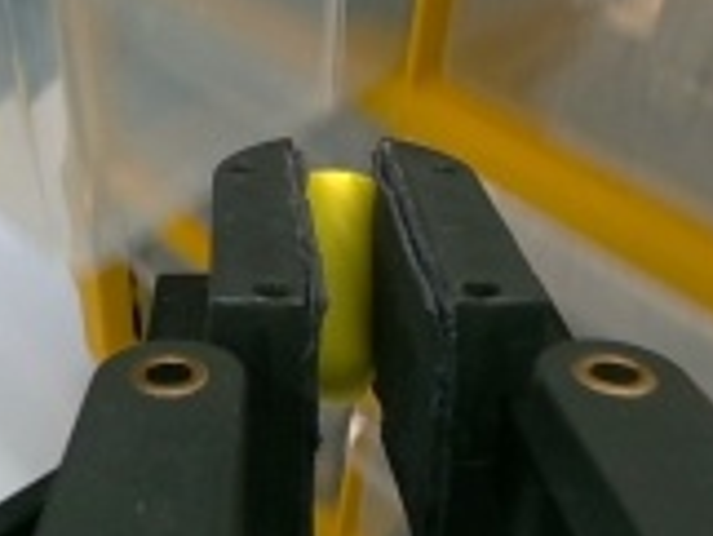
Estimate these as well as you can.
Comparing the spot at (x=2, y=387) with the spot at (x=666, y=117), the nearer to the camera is the spot at (x=666, y=117).
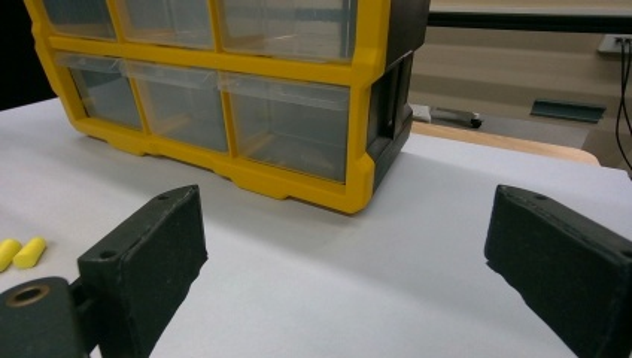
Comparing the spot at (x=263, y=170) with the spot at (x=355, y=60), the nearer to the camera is the spot at (x=355, y=60).
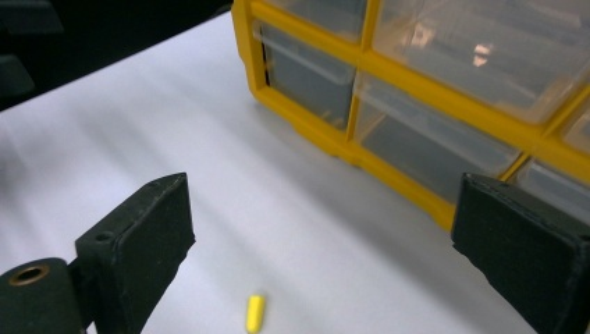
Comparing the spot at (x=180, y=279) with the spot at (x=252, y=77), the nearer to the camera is the spot at (x=180, y=279).
